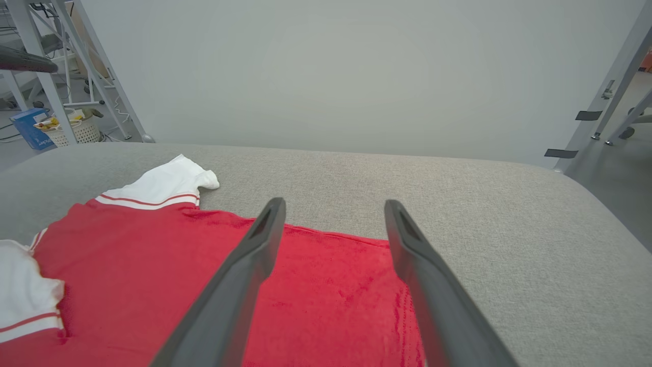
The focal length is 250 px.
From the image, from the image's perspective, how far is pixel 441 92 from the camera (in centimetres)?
53.3

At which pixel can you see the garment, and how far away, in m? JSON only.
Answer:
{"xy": [152, 255], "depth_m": 0.268}

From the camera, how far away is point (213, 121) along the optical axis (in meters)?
0.72

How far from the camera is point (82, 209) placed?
336 millimetres

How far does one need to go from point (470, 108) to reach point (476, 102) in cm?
1.6

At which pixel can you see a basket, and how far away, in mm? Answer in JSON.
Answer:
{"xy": [82, 129], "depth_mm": 1271}

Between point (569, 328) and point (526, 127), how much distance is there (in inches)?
19.09

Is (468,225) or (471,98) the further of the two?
(471,98)

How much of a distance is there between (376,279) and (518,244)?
0.549 feet

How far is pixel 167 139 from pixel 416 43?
78.5 cm

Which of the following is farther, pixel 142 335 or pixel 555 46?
pixel 555 46

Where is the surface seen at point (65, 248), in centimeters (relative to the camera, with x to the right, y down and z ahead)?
(-30.6, 7.8, 28.1)

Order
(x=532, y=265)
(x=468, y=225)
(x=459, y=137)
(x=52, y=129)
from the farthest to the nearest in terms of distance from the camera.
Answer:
(x=52, y=129)
(x=459, y=137)
(x=468, y=225)
(x=532, y=265)

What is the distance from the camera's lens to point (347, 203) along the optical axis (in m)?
0.32

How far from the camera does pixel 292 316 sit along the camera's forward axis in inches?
8.35

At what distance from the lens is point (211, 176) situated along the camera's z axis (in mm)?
357

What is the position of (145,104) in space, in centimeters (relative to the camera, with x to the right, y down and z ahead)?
(-54.4, -24.0, 74.4)

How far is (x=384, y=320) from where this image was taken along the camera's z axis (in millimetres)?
206

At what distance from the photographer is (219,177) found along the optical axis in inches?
14.94
